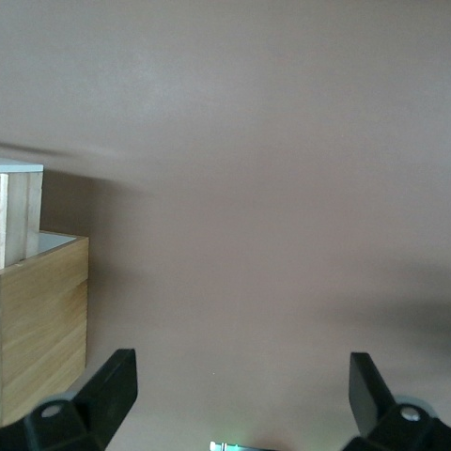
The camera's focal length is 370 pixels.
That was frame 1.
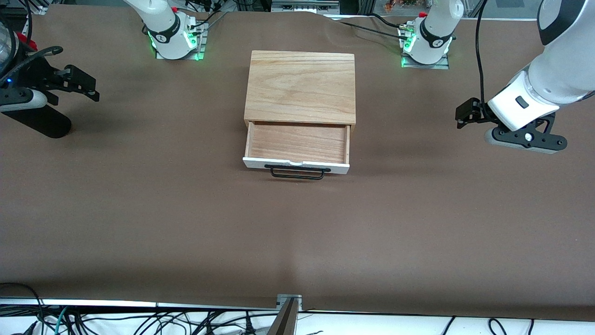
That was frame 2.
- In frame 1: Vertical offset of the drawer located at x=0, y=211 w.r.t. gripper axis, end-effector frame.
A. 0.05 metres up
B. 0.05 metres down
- A
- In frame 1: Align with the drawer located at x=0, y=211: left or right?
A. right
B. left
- B
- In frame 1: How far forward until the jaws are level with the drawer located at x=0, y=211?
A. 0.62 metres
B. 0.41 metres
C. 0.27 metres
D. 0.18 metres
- C
